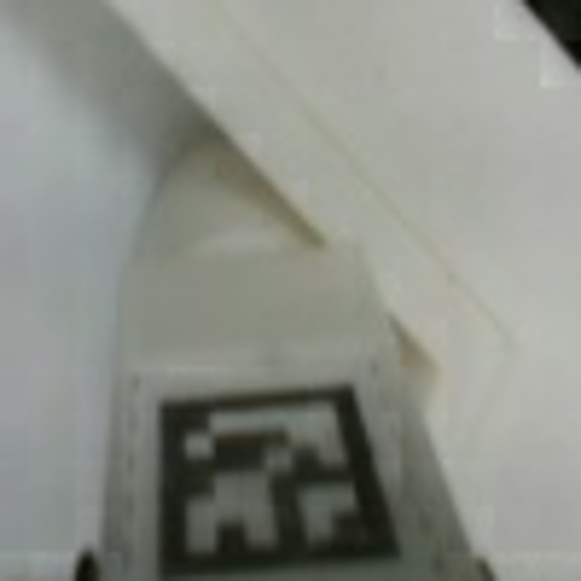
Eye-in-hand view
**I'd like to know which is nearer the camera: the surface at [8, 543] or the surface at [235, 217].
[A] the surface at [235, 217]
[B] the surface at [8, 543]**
A

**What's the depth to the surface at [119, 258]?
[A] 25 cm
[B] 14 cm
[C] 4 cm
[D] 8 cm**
B

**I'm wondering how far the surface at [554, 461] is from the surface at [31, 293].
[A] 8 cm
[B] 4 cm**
A

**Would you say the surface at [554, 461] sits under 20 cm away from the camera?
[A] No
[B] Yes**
B

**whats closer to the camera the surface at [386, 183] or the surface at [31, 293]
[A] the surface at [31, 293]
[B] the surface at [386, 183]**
B

